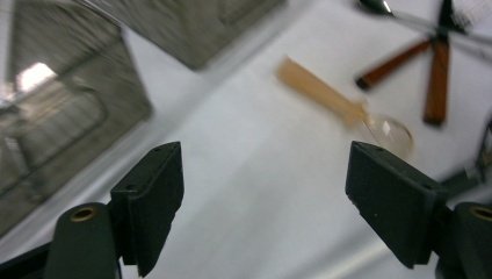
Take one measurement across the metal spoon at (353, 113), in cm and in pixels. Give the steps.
Real span ~ 12.5 cm
Opposite edges: (279, 70), (412, 147)
Span in pixels = sqrt((412 - 279)**2 + (147 - 70)**2) = 154 px
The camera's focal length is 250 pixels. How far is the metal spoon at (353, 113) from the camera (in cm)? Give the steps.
Depth = focal length * real span / span in pixels = 250 * 12.5 / 154 = 20.3 cm
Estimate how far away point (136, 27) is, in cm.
24.1
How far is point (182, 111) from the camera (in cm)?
20.8
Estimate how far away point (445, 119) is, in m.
0.20
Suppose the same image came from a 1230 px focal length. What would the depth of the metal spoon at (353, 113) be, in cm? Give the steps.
Depth = focal length * real span / span in pixels = 1230 * 12.5 / 154 = 99.8 cm
